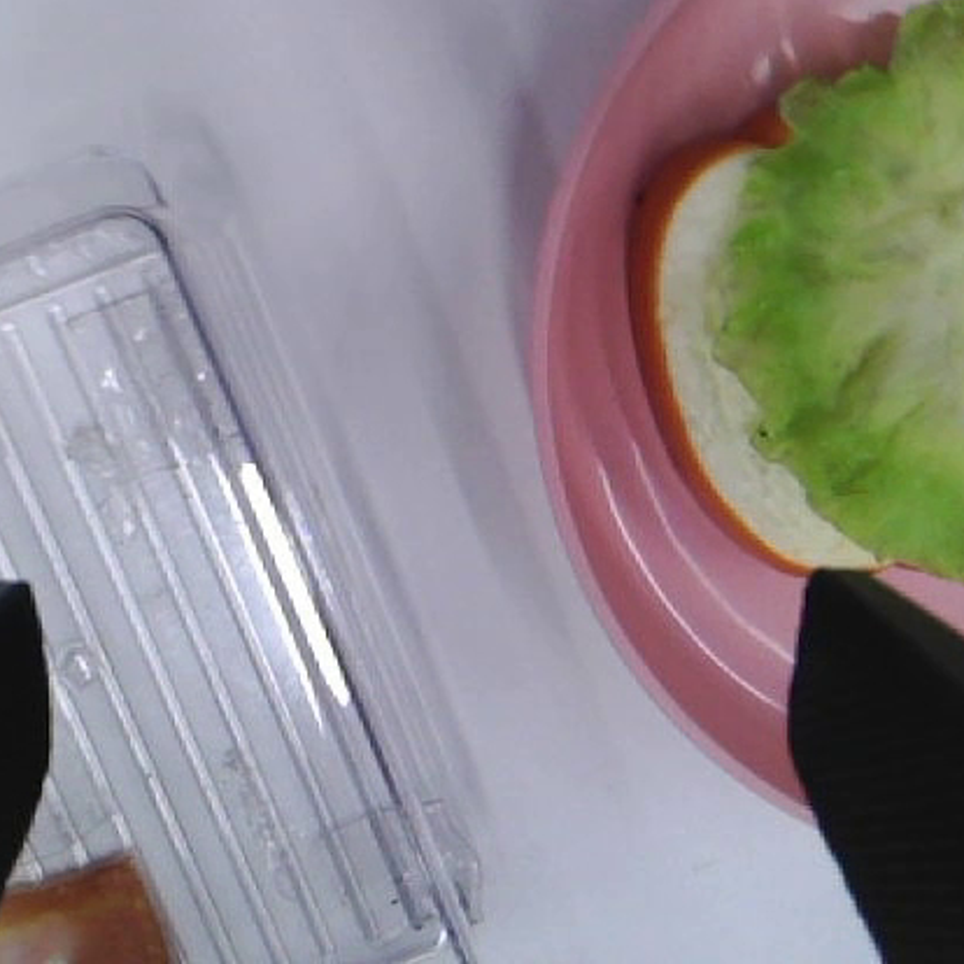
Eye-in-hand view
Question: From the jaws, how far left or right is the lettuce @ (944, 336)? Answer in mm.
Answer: 106 millimeters right.

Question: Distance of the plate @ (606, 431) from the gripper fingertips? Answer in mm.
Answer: Around 131 millimeters.

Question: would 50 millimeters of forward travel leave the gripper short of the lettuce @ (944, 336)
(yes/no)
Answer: Yes.

